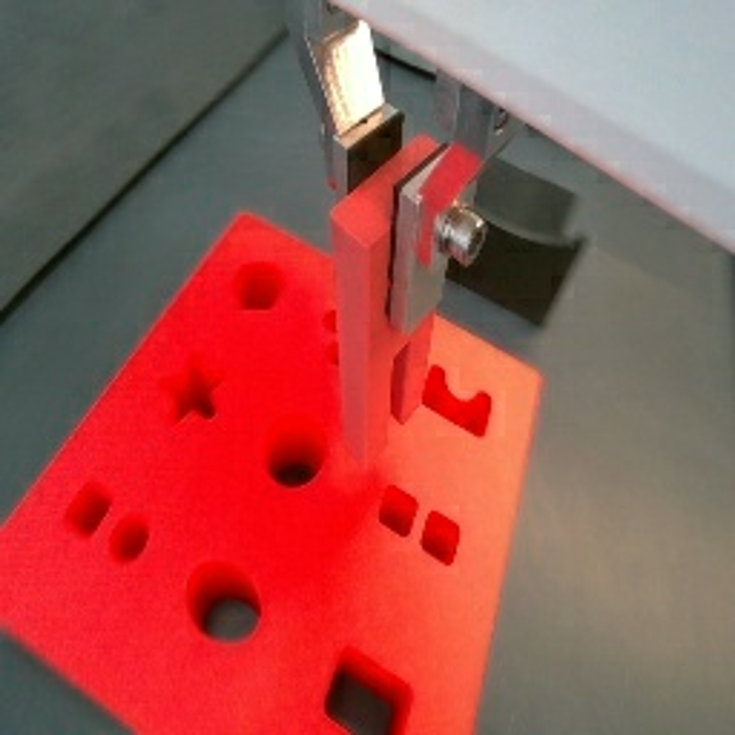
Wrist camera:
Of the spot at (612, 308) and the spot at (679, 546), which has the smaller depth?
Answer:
The spot at (679, 546).
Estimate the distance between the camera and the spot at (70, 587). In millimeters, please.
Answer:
207 millimetres.
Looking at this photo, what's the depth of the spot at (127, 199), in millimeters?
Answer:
395 millimetres.
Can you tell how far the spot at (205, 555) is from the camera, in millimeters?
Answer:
220 millimetres.
